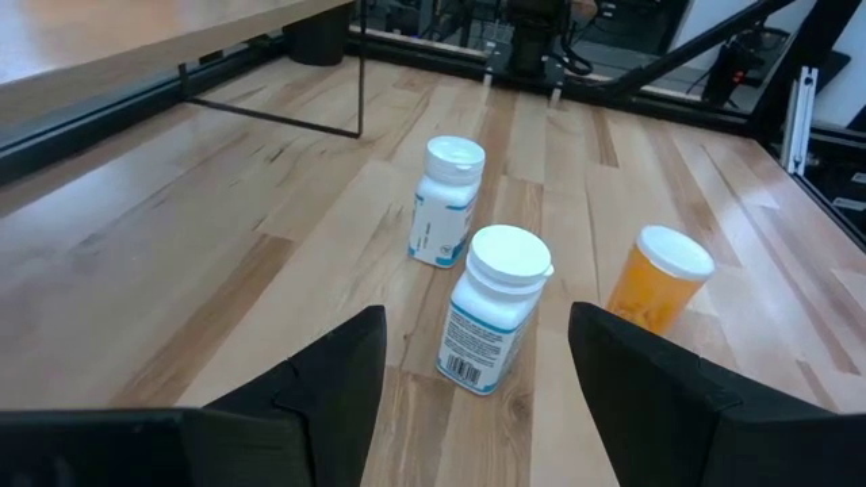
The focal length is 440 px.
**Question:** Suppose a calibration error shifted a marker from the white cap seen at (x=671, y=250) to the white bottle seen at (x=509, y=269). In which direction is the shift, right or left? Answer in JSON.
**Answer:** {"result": "left"}

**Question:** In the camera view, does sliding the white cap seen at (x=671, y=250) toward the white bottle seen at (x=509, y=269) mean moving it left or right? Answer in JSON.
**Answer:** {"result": "left"}

